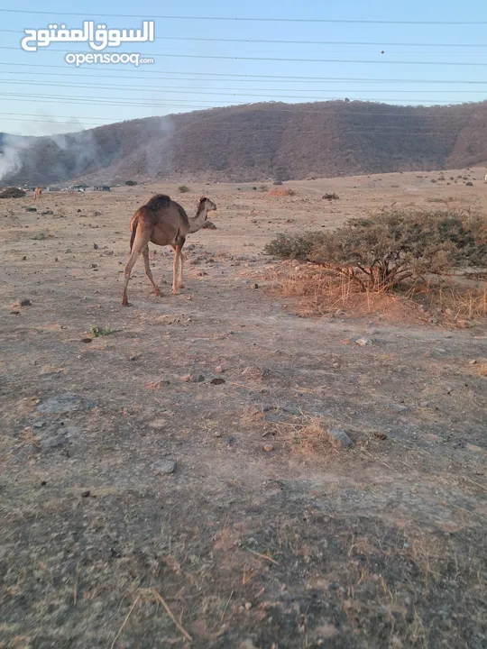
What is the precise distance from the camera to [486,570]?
2596 millimetres

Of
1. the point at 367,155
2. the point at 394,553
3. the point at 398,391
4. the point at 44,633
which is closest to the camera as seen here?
the point at 44,633

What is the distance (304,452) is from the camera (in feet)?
12.1

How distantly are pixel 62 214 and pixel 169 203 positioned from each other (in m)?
15.4

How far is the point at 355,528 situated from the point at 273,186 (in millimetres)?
44717

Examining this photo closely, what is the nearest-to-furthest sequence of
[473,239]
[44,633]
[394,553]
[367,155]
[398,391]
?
[44,633], [394,553], [398,391], [473,239], [367,155]

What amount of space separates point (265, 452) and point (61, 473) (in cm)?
147

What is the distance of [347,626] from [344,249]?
262 inches

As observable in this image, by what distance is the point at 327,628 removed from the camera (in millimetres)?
2246

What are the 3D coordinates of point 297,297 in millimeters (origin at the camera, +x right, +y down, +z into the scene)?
(961, -493, 8727)

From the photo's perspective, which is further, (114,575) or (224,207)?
(224,207)

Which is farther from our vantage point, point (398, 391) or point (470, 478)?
point (398, 391)

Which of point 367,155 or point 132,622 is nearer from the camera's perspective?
point 132,622

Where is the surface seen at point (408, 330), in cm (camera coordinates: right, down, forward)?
(236, 8, 694)

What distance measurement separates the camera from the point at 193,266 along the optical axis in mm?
11789

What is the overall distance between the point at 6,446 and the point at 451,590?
10.3 ft

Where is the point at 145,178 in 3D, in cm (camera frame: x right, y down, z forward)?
(-1475, -2195, 7344)

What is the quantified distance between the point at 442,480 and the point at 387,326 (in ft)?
12.8

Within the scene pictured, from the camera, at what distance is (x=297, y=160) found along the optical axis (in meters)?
78.9

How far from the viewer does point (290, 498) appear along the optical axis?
3170 mm

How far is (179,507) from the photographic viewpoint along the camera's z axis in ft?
10.1

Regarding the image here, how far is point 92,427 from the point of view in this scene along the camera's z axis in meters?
4.03

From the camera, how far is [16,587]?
8.04ft
